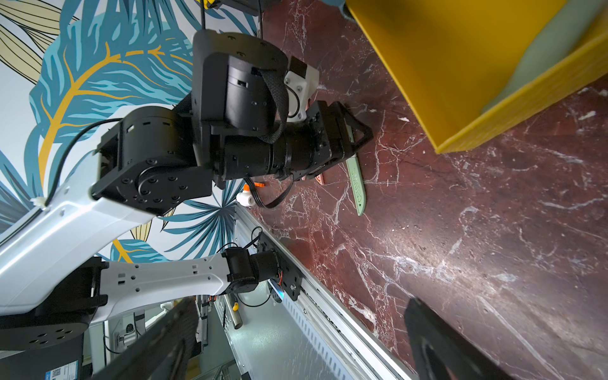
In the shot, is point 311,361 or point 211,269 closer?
point 211,269

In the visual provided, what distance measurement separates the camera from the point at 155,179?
0.554 ft

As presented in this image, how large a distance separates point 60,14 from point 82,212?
1.760 feet

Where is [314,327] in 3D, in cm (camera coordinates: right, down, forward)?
(3.4, 26.6, 43.3)

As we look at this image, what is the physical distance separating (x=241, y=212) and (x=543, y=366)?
70.1cm

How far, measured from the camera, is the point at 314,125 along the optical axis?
248 mm

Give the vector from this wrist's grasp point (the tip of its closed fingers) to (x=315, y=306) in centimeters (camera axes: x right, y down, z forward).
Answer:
(3.4, 17.8, 34.3)

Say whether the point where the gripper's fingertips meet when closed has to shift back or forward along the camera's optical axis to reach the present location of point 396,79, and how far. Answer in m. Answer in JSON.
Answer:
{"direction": "forward", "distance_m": 0.042}

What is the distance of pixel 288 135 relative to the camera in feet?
0.771

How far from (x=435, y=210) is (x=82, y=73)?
2.386ft

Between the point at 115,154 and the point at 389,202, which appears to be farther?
the point at 389,202

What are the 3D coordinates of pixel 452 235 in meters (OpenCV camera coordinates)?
(0.171, 0.050, 0.236)

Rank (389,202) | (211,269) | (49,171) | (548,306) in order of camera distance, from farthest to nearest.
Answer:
(49,171)
(211,269)
(389,202)
(548,306)

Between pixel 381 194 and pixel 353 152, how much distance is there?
8.7 centimetres

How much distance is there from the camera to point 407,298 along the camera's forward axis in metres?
0.282

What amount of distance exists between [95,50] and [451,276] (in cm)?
76.9

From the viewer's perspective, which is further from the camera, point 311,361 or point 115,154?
point 311,361

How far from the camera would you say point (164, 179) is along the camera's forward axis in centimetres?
17.1

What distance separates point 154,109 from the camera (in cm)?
19.3

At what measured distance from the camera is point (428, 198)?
0.834 feet

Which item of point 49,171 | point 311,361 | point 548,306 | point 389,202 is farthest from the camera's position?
point 49,171

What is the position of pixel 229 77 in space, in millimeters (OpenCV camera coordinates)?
(-51, -75, 157)

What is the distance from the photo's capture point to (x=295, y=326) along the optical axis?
19.28 inches

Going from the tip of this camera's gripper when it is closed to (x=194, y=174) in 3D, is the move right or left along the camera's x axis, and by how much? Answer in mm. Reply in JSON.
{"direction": "left", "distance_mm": 89}

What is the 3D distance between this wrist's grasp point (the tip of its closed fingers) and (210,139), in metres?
0.145

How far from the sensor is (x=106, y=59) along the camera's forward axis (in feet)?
1.606

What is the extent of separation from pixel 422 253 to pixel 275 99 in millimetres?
242
